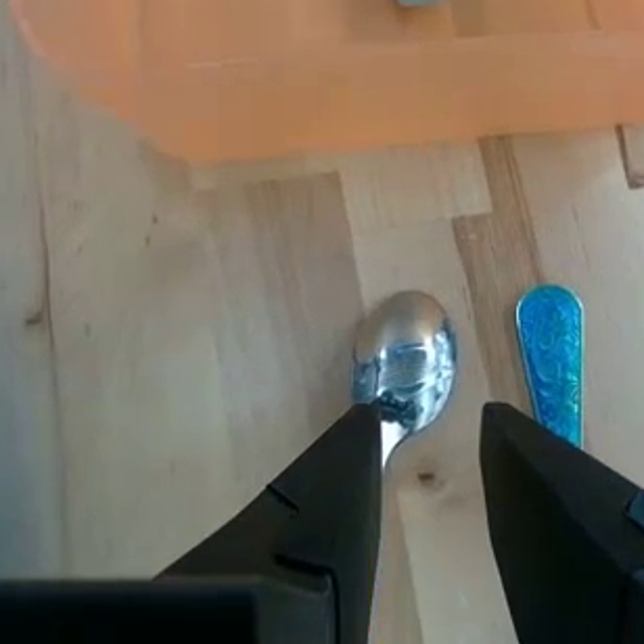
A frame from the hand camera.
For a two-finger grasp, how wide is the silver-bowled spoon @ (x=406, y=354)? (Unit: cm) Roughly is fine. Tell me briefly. A grasp on the silver-bowled spoon @ (x=406, y=354) requires a jaw opening of about 3 centimetres.
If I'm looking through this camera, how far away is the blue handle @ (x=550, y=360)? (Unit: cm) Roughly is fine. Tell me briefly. Measured from the camera, the blue handle @ (x=550, y=360) is 20 centimetres away.
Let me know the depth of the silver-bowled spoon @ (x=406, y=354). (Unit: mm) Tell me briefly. The camera is separated from the silver-bowled spoon @ (x=406, y=354) by 195 millimetres.
